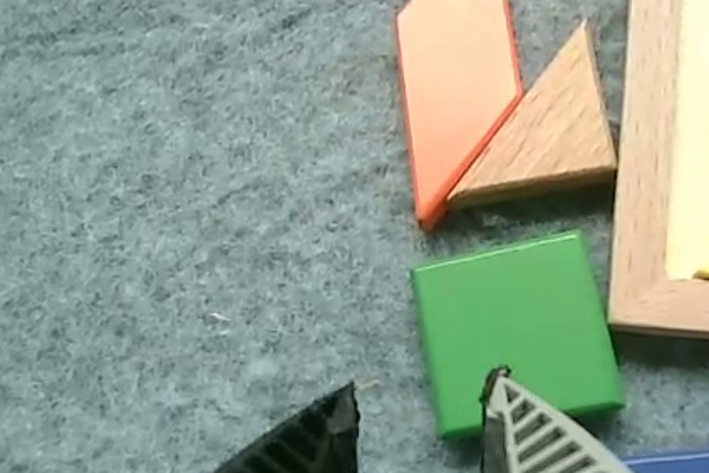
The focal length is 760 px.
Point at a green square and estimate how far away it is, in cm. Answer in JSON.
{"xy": [520, 306], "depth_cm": 14.6}
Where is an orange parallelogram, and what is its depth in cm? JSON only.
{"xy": [460, 71], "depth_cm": 16.1}
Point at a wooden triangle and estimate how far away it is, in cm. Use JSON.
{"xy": [553, 145], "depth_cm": 15.2}
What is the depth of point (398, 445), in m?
0.154
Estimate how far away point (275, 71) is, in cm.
18.3
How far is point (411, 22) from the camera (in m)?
0.167
